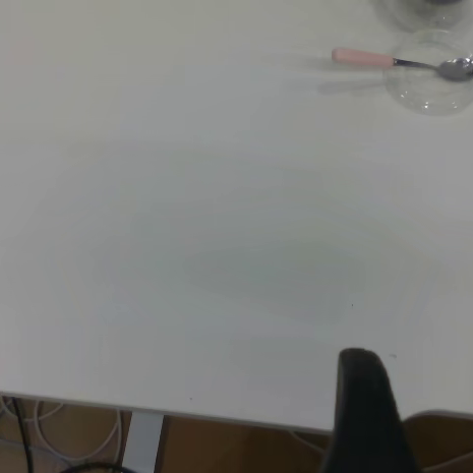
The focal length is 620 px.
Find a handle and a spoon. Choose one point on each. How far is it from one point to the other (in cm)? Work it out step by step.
Handle: at (342, 55), depth ≈ 59.3 cm
Spoon: at (461, 68), depth ≈ 59.0 cm
Difference in the image plane ≈ 11.2 cm
Depth difference = 59.3 - 59.0 = 0.3 cm
Distance = sqrt(difference in the image plane^2 + depth difference^2) = sqrt(11.2^2 + 0.3^2) = 11.2 cm
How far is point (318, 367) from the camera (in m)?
0.47
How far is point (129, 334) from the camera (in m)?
0.47
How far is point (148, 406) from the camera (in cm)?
45.3
